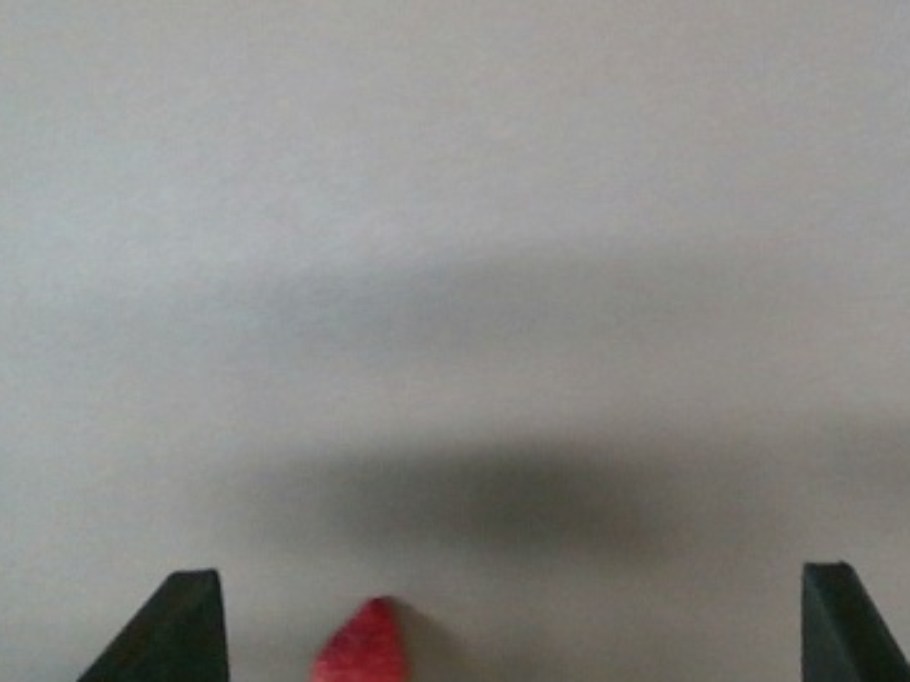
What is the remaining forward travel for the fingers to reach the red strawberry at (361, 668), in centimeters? 14.6 cm forward.
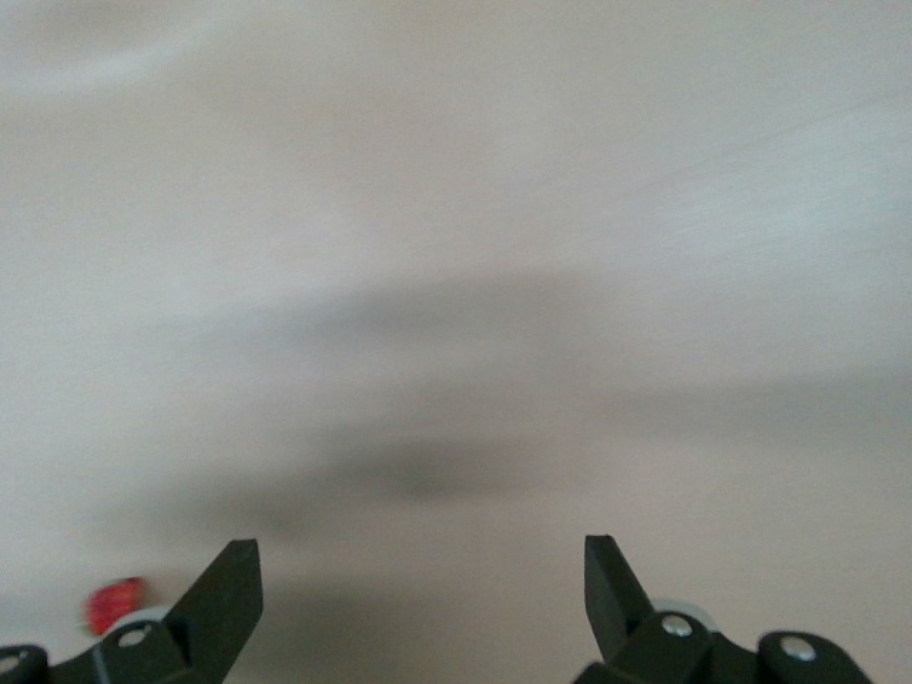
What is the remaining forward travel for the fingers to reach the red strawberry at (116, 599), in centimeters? 19.3 cm forward.
